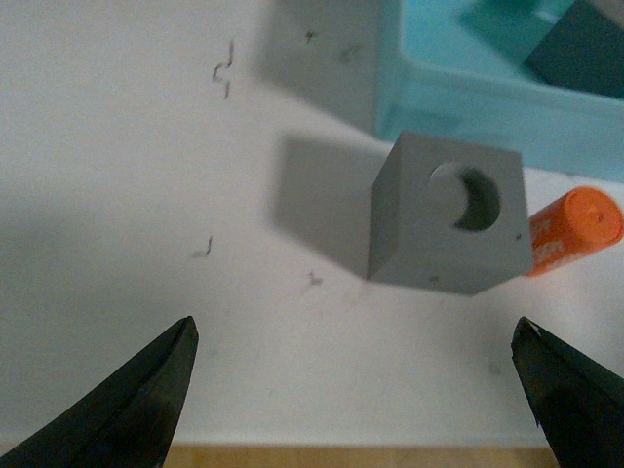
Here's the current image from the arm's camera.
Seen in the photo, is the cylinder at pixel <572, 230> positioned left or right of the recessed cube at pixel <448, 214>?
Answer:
Right
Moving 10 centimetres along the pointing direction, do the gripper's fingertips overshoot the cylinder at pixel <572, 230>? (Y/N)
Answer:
N
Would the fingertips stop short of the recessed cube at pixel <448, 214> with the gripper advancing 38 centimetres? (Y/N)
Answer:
N
